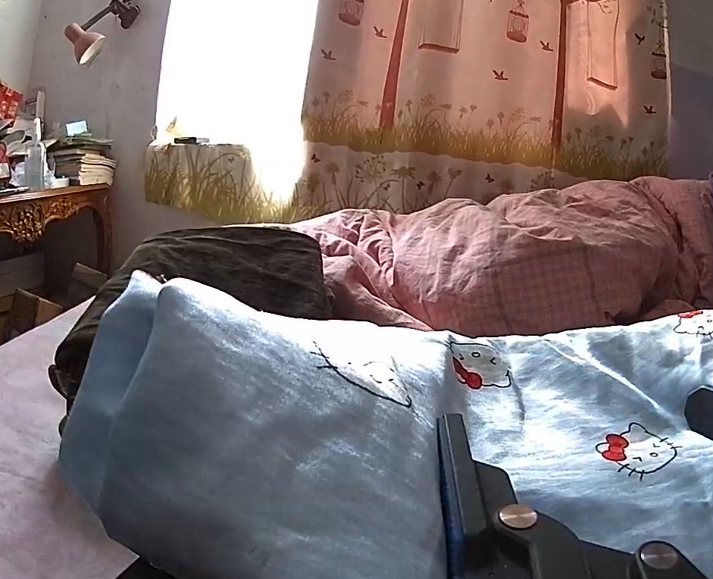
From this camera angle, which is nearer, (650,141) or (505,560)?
(505,560)

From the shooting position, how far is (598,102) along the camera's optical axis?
4.203 feet

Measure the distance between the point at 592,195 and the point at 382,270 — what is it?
15.90 inches

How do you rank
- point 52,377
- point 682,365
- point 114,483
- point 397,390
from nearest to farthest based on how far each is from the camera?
point 114,483
point 397,390
point 682,365
point 52,377

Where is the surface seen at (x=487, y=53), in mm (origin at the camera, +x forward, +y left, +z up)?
(1236, -378, 717)

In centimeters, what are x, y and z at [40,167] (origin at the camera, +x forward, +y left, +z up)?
(107.7, 91.4, 35.2)

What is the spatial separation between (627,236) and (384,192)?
903 mm

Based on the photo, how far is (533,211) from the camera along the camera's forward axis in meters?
0.630

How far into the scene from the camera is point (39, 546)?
251 millimetres

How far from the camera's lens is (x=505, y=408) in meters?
0.144

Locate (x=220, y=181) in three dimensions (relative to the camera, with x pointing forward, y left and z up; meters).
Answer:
(1.442, 0.444, 0.349)

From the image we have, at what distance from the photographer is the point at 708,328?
15.3 cm

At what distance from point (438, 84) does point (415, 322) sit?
0.997 m

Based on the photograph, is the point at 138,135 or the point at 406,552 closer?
the point at 406,552

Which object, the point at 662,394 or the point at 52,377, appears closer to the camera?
the point at 662,394

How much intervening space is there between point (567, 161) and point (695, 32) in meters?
0.812

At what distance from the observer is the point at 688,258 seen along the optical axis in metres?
0.676

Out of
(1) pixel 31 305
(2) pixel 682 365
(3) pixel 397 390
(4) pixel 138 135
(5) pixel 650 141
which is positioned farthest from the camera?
(4) pixel 138 135

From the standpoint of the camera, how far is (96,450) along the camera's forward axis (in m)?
0.071

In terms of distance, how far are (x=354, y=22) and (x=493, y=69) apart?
0.451m

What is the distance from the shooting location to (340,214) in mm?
912

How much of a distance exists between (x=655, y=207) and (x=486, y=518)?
88.1 cm

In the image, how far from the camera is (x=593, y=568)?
0.061 m
